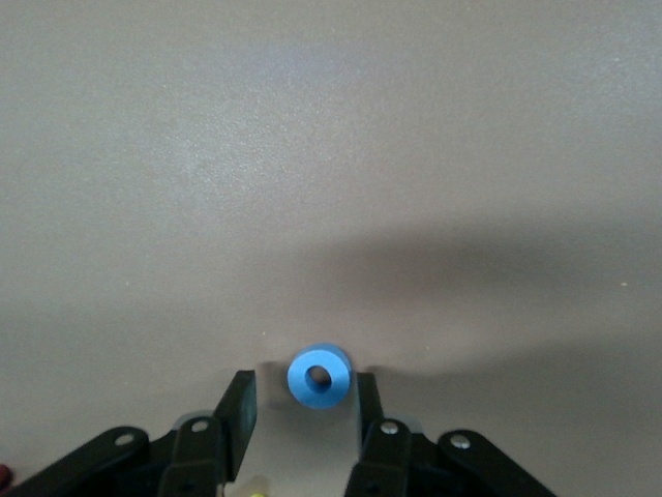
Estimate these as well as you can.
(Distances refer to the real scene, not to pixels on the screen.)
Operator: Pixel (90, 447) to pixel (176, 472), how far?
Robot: about 3.2 centimeters
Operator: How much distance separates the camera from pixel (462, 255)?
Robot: about 15.6 centimeters
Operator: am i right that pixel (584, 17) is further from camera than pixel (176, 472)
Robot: yes
